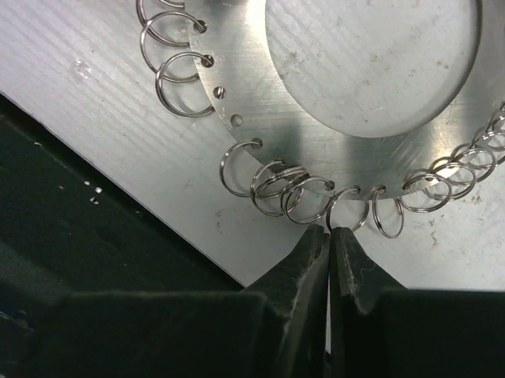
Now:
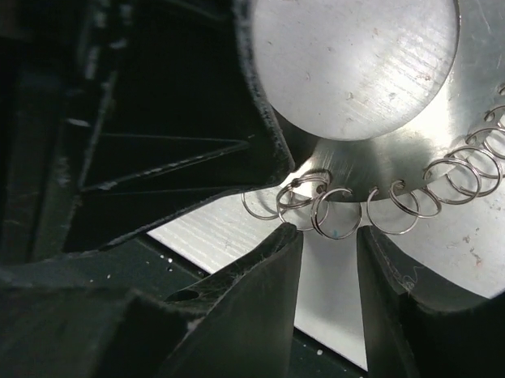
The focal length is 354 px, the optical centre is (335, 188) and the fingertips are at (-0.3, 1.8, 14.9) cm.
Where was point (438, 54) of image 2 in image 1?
[462, 48]
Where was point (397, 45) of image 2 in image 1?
[431, 25]
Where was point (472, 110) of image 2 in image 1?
[467, 125]
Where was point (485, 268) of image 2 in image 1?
[438, 250]
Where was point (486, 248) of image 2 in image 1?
[444, 234]
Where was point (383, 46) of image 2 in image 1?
[419, 20]
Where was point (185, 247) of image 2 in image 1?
[125, 179]
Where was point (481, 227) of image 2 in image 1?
[446, 214]
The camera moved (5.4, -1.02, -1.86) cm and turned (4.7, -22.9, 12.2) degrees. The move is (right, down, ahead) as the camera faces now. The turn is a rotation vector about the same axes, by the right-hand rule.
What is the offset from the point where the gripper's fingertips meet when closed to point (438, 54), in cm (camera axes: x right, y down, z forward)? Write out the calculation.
In image 1: (462, 48)
Lens distortion: small
With the camera's turn undone = (462, 48) rotated by (-4.7, 22.9, -12.2) degrees = (609, 6)
Shift in x = 609 − 438 = 171 px
Pixels from centre = 609 − 335 = 274 px
Depth = (focal length × move right − pixels from centre × move ahead) ÷ shift = (354 × 5.4 − 274 × (-1.86)) ÷ 171 = (1911.6 − (-509.64)) ÷ 171 = 2421.24 ÷ 171 = 14.2 cm
Right of the camera = (x − centre x) × depth ÷ focal length = (438 − 335) × 14.2 ÷ 354 = 4.1 cm
Down from the camera = (y − centre y) × depth ÷ focal length = (54 − 188) × 14.2 ÷ 354 = -5.4 cm
From the fingertips = (right, down, depth) − fingertips = (4.1, -5.4, 14.2) − (-0.3, 1.8, 14.9) = (4.4, -7.2, -0.7) cm
Is that point where the fingertips would close? no
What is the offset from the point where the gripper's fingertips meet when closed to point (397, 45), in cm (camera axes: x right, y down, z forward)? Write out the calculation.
In image 1: (431, 25)
Lens distortion: small
With the camera's turn undone = (431, 25) rotated by (-4.7, 22.9, -12.2) degrees = (559, -3)
Shift in x = 559 − 397 = 162 px
Pixels from centre = 559 − 335 = 224 px
Depth = (focal length × move right − pixels from centre × move ahead) ÷ shift = (354 × 5.4 − 224 × (-1.86)) ÷ 162 = (1911.6 − (-416.64)) ÷ 162 = 2328.24 ÷ 162 = 14.4 cm
Right of the camera = (x − centre x) × depth ÷ focal length = (397 − 335) × 14.4 ÷ 354 = 2.5 cm
Down from the camera = (y − centre y) × depth ÷ focal length = (45 − 188) × 14.4 ÷ 354 = -5.8 cm
From the fingertips = (right, down, depth) − fingertips = (2.5, -5.8, 14.4) − (-0.3, 1.8, 14.9) = (2.8, -7.6, -0.5) cm
Is that point where the fingertips would close? no
